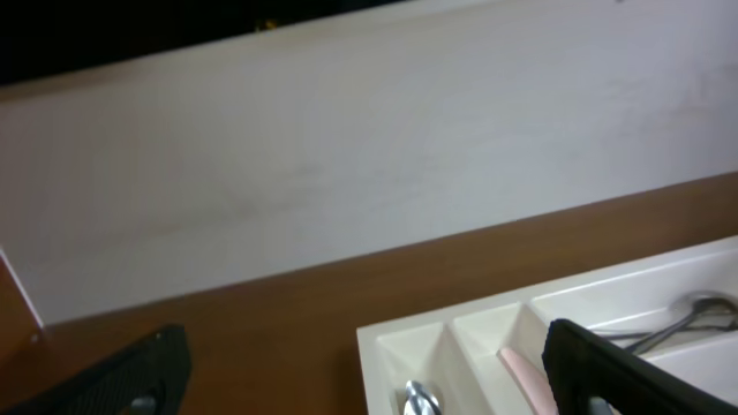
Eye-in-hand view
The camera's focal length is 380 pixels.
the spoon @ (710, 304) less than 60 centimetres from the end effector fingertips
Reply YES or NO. YES.
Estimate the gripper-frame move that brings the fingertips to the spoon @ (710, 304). Right: 34.1 centimetres, down: 17.8 centimetres, forward: 22.1 centimetres.
